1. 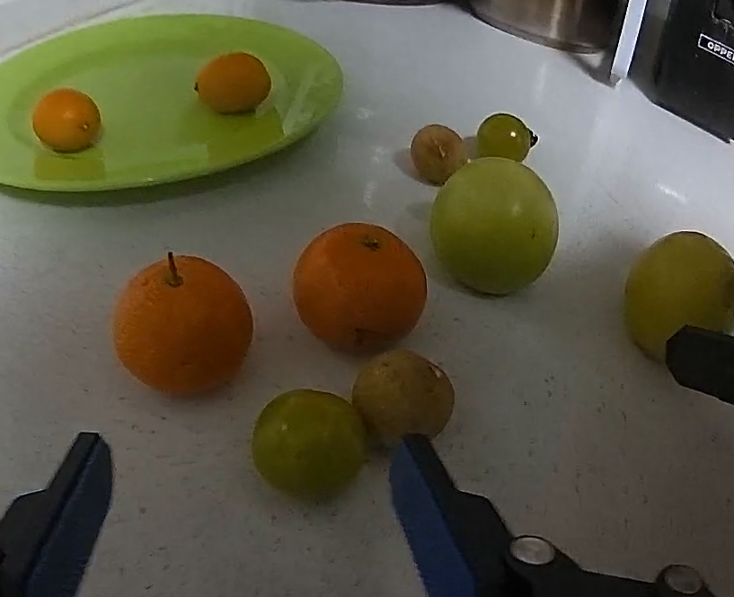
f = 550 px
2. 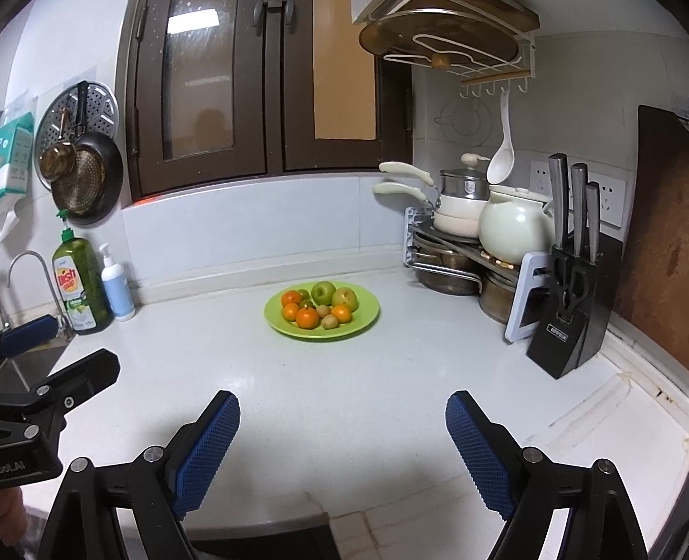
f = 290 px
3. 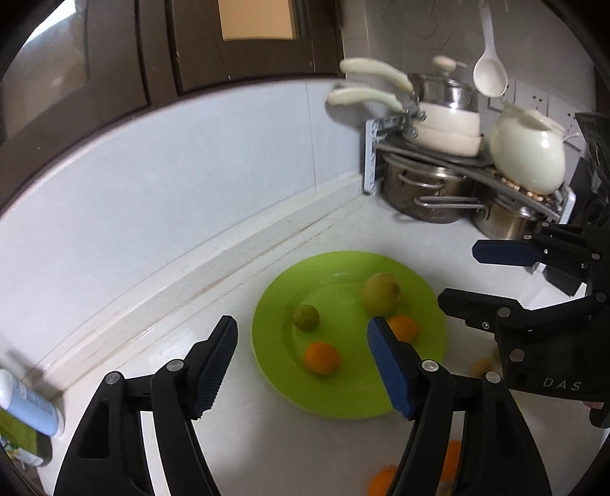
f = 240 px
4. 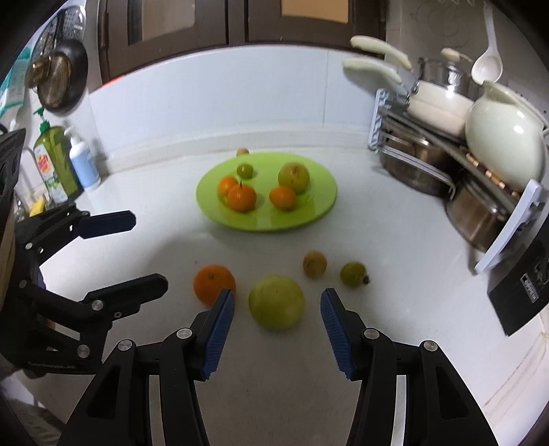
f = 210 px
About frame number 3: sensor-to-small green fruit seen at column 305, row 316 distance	245 millimeters
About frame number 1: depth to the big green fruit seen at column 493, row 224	184 millimeters
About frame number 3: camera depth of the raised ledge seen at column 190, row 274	294 millimeters
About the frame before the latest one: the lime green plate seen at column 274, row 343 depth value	235 millimeters
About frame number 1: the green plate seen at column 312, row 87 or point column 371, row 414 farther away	the green plate seen at column 312, row 87
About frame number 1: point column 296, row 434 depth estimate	131 millimeters
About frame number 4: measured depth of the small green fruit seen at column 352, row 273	200 millimeters
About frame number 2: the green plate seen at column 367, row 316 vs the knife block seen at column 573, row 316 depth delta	187 millimeters
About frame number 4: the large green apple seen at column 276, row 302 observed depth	160 millimeters
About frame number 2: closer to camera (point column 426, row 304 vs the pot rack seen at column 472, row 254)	the pot rack seen at column 472, row 254
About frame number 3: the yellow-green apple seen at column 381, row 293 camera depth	233 millimeters
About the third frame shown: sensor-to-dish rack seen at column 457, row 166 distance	295 millimeters
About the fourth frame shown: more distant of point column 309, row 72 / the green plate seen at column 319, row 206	point column 309, row 72
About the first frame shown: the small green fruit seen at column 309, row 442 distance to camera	131 millimeters
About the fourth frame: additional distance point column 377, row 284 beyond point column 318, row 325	29 millimeters
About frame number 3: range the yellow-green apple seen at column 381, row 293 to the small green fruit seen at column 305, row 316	83 millimeters
